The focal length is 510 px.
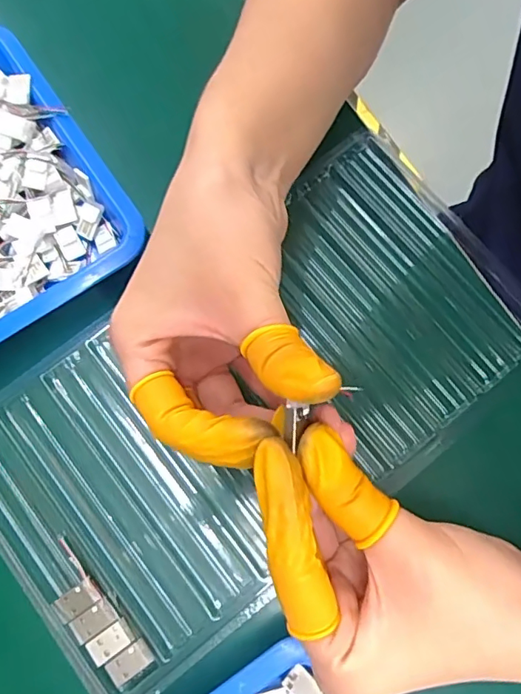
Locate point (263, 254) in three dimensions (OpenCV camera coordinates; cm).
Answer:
(0.1, -3.3, 18.6)

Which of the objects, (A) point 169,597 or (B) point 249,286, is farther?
(A) point 169,597

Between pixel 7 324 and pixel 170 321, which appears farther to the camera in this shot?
pixel 7 324

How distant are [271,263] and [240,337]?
29mm

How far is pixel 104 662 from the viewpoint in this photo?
226mm

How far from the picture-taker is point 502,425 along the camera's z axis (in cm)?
26.1

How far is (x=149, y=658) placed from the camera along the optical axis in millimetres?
227

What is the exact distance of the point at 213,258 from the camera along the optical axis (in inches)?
7.18

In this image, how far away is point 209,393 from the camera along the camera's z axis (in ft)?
0.72

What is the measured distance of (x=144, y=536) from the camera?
0.25 metres

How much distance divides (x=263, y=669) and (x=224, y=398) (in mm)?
116

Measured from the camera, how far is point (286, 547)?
15.9 centimetres

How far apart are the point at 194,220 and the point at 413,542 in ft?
0.43

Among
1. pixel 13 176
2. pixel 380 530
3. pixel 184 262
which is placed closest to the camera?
pixel 380 530

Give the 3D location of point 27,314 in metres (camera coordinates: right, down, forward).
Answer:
(-0.115, -0.016, 0.250)

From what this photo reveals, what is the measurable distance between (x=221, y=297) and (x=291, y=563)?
3.62 inches

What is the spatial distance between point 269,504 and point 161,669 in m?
0.13

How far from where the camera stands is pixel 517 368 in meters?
0.26

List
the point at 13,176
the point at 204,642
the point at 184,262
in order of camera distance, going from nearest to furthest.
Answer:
the point at 184,262 < the point at 204,642 < the point at 13,176

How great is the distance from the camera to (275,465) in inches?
6.27

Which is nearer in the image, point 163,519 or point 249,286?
point 249,286

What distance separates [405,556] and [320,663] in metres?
0.04

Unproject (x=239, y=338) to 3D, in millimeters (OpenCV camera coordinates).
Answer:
(-8, -3, 181)
